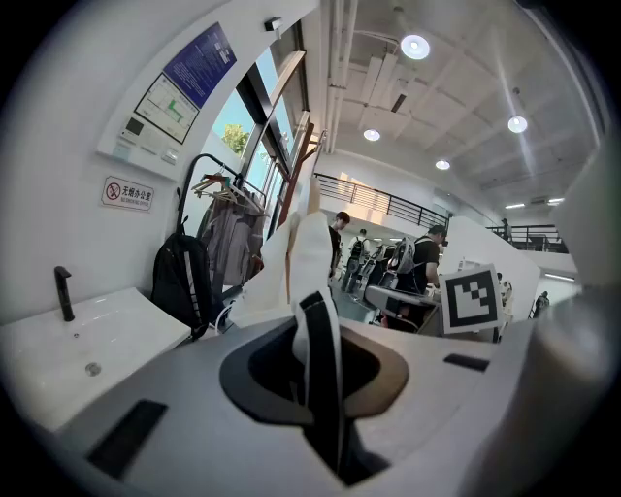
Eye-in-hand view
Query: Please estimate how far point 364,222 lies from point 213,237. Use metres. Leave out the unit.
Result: 5.07
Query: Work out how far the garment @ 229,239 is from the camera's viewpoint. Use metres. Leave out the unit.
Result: 1.16
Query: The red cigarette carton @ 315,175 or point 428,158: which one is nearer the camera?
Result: not in this picture
